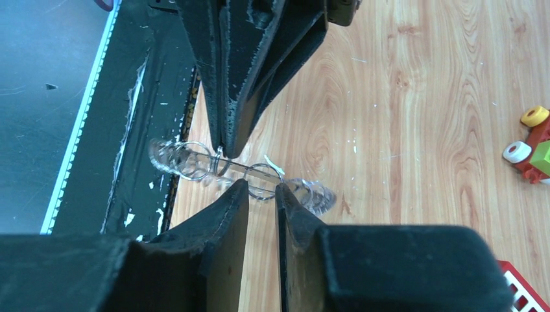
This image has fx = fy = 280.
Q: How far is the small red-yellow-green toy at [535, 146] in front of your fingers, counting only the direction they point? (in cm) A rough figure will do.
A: 15 centimetres
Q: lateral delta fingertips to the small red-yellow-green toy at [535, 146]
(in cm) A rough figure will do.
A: 34 centimetres to the right
